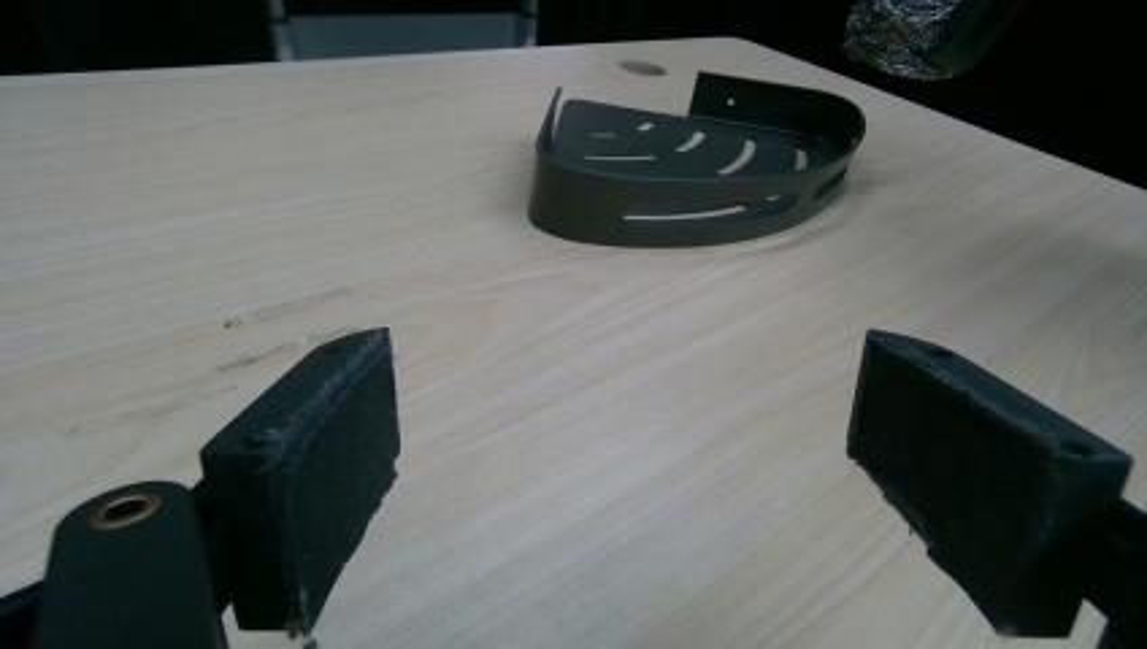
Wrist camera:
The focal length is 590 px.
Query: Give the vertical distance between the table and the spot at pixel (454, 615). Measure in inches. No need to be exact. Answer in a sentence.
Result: Relative to the table, the height of the spot at pixel (454, 615) is 0 inches.
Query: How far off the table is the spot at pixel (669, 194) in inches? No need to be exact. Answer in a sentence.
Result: Measured up from the table, the spot at pixel (669, 194) is at 1 inch.
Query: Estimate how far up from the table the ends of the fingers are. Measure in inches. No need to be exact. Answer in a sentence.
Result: To bring its tips level with the table, the hand must descend 4 inches.
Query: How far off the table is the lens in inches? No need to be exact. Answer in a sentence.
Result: The camera is 7 inches above the table.
